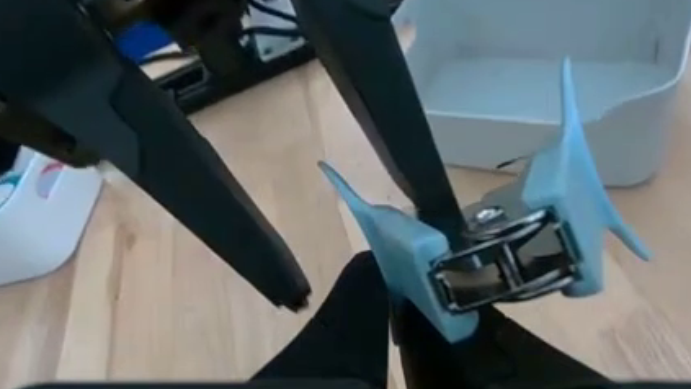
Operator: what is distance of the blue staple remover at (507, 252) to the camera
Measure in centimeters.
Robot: 7.8 cm
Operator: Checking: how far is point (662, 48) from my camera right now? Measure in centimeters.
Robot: 37.0 cm
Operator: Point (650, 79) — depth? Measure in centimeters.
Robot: 37.7 cm
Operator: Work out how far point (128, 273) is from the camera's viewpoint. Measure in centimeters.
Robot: 42.8 cm
